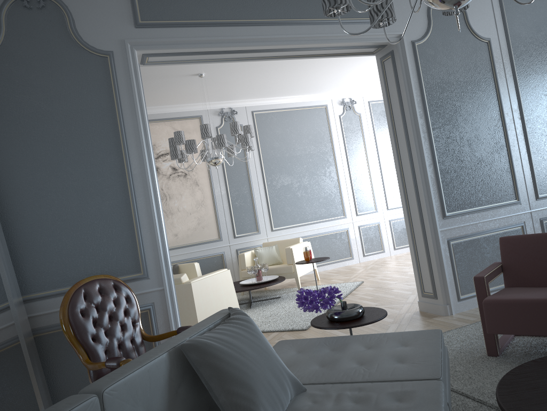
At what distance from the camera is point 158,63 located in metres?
3.33

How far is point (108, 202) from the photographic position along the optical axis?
290cm

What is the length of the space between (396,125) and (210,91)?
3152 millimetres

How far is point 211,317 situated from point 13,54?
6.98 feet

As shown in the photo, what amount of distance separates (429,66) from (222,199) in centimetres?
382

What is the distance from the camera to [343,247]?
295 inches

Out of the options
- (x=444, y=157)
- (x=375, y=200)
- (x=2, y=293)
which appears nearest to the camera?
(x=2, y=293)

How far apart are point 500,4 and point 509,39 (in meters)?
0.32

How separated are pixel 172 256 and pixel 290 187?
80.6 inches

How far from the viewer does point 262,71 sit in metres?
5.81

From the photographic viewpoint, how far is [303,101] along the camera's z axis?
7464 mm

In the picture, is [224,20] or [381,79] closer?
[224,20]

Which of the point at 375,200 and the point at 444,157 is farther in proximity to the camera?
the point at 375,200

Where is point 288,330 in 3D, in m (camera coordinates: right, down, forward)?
(0.13, 1.13, 4.03)

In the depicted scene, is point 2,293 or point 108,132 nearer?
point 2,293

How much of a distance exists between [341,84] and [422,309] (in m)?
4.15

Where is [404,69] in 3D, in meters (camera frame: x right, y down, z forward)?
(1.04, -1.01, 3.75)

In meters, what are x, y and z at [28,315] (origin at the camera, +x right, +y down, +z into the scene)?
(-1.40, 0.67, 2.69)

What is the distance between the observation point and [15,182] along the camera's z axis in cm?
274

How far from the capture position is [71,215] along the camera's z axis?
282cm

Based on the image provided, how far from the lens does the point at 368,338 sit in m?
2.18

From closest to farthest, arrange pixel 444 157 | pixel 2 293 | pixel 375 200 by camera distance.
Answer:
pixel 2 293, pixel 444 157, pixel 375 200

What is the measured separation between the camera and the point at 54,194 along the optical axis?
2800mm
